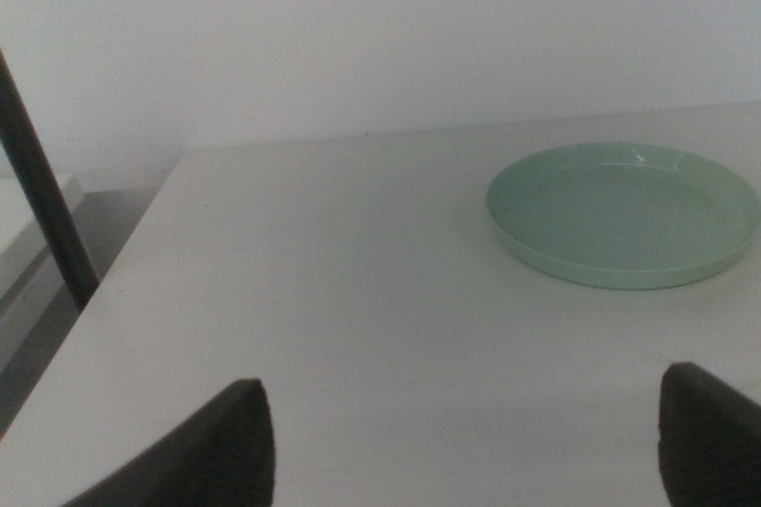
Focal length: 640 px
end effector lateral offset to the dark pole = 0.257 metres left
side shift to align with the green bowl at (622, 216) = 0.121 metres right
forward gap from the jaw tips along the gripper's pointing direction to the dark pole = 0.280 metres
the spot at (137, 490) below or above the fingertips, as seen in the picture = below
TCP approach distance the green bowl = 0.341 metres
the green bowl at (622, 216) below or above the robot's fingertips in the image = above
